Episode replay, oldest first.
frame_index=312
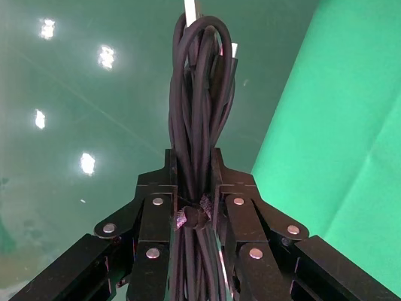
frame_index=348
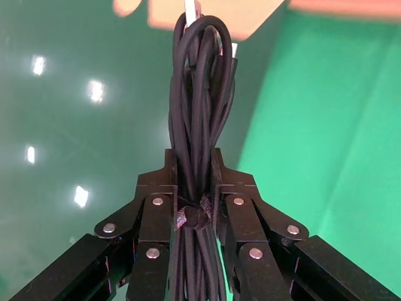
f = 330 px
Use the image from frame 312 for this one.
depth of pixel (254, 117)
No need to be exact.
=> 43 centimetres
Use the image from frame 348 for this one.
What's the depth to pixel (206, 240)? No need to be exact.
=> 15 centimetres
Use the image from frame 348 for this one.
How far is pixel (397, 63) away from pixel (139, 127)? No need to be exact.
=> 34 centimetres
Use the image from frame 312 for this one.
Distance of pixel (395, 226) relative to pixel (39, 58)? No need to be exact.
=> 77 centimetres
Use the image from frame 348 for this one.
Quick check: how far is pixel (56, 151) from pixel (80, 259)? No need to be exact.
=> 64 centimetres
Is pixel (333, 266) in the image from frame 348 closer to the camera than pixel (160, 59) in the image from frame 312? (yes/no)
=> yes
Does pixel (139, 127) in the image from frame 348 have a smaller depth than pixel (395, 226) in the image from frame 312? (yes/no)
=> no
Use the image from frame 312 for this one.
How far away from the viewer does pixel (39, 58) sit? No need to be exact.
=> 75 centimetres
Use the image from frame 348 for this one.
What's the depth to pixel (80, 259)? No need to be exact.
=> 9 centimetres
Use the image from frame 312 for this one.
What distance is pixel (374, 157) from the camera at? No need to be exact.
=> 36 centimetres
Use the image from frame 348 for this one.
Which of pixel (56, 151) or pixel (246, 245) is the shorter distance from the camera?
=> pixel (246, 245)
